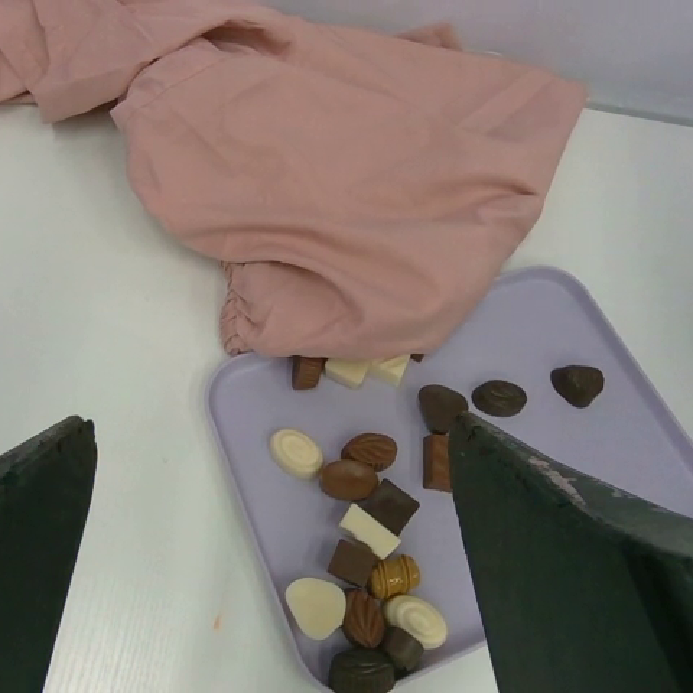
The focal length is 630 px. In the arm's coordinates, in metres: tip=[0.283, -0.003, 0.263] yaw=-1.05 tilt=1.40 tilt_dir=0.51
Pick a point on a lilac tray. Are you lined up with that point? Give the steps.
Lilac tray: at (534, 331)
Going straight down, the gripper lands at: (241, 588)
Offset right in the picture ≈ 0.216 m
Offset up in the picture ≈ 0.183 m
Picture right, in the arm's axes = (cos(yaw), sin(yaw)) = (cos(-1.05), sin(-1.05)) = (0.498, -0.867)
Picture up, in the arm's axes = (-sin(yaw), cos(yaw)) = (0.867, 0.498)
Move = offset right * picture right + offset up * picture up = 0.216 * (0.498, -0.867) + 0.183 * (0.867, 0.498) = (0.266, -0.096) m
Goal = tip + move = (0.283, -0.003) + (0.266, -0.096) = (0.549, -0.099) m
Length of the move = sqrt(0.266^2 + (-0.096)^2) = 0.283 m
Lined up (within 0.02 m)? 0.283 >= 0.02, so no
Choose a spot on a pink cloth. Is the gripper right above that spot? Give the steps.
Pink cloth: at (347, 150)
Going straight down, the gripper lands at: (241, 588)
Offset right in the picture ≈ 0.070 m
Offset up in the picture ≈ 0.301 m
Picture right, in the arm's axes = (cos(yaw), sin(yaw)) = (cos(-1.05), sin(-1.05)) = (0.498, -0.867)
Picture up, in the arm's axes = (-sin(yaw), cos(yaw)) = (0.867, 0.498)
Move = offset right * picture right + offset up * picture up = 0.070 * (0.498, -0.867) + 0.301 * (0.867, 0.498) = (0.296, 0.089) m
Goal = tip + move = (0.283, -0.003) + (0.296, 0.089) = (0.579, 0.086) m
Length of the move = sqrt(0.296^2 + 0.089^2) = 0.309 m
Lined up (within 0.02 m)? 0.309 >= 0.02, so no
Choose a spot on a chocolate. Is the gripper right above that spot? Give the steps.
Chocolate: at (576, 381)
Going straight down, the gripper lands at: (241, 588)
Offset right in the picture ≈ 0.231 m
Offset up in the picture ≈ 0.135 m
Picture right, in the arm's axes = (cos(yaw), sin(yaw)) = (cos(-1.05), sin(-1.05)) = (0.498, -0.867)
Picture up, in the arm's axes = (-sin(yaw), cos(yaw)) = (0.867, 0.498)
Move = offset right * picture right + offset up * picture up = 0.231 * (0.498, -0.867) + 0.135 * (0.867, 0.498) = (0.232, -0.133) m
Goal = tip + move = (0.283, -0.003) + (0.232, -0.133) = (0.515, -0.136) m
Length of the move = sqrt(0.232^2 + (-0.133)^2) = 0.267 m
Lined up (within 0.02 m)? 0.267 >= 0.02, so no
